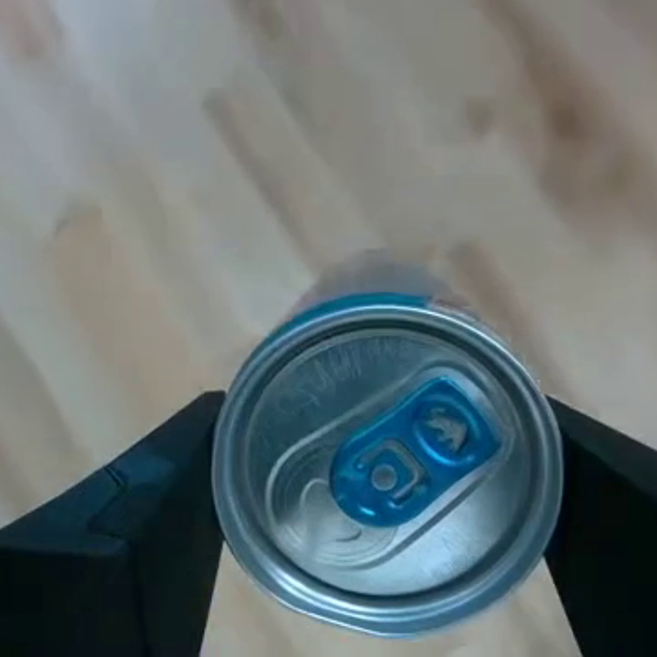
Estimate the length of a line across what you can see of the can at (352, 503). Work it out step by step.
Actual size ~ 5.0 cm
Edges: (271, 592), (503, 341)
Apparent size = sqrt((503 - 271)**2 + (592 - 341)**2) = 342 px
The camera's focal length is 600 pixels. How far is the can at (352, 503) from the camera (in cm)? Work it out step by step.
Distance = focal length * actual size / apparent size = 600 * 5.0 / 342 = 8.8 cm
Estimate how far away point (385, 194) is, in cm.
34.1
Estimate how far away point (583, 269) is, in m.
0.330
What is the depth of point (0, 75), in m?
0.366
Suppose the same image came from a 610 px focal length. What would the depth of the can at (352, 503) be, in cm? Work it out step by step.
Distance = focal length * actual size / apparent size = 610 * 5.0 / 342 = 8.9 cm
